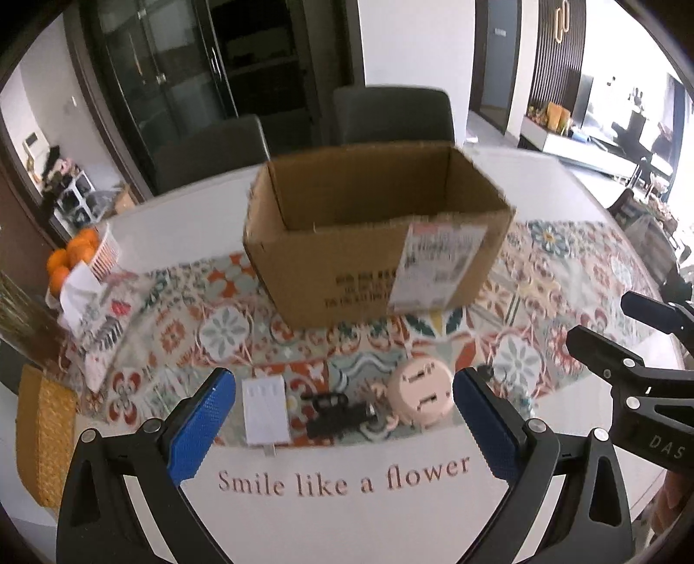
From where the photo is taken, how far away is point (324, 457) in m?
0.243

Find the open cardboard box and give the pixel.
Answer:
(373, 234)

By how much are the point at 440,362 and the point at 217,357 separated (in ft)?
0.896

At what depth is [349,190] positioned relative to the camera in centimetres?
32.4

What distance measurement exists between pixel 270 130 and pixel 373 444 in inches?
120.31

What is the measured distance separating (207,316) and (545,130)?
2753mm

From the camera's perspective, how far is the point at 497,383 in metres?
0.263

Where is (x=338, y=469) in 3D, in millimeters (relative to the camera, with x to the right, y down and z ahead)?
(-5, 181, 234)

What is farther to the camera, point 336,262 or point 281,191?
point 281,191

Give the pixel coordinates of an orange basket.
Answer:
(93, 252)

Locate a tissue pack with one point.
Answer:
(85, 300)

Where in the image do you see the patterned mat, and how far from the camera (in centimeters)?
[542, 278], 33.3 centimeters

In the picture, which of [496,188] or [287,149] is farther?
[287,149]

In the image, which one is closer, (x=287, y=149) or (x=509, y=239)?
(x=509, y=239)

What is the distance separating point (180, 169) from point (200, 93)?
0.955 m

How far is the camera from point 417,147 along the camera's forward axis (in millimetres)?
277

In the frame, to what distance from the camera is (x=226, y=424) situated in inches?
10.48

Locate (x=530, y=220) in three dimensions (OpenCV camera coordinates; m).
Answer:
(0.355, -0.142, 0.403)

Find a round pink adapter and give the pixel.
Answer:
(419, 397)

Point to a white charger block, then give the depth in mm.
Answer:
[265,410], 259 mm

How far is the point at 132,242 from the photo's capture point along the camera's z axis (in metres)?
0.489

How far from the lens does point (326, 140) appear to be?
154.8 centimetres

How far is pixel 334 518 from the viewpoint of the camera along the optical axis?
0.667ft
